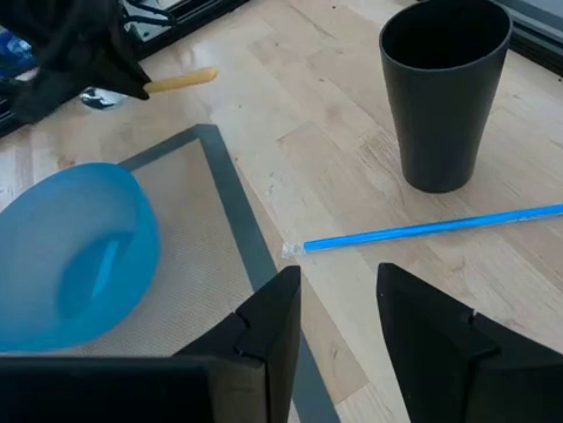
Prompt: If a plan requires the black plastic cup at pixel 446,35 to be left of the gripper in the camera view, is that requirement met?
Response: No.

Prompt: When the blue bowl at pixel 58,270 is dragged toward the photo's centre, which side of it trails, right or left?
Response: Left.

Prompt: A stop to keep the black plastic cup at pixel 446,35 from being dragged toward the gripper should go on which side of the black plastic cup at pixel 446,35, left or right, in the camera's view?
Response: Left.

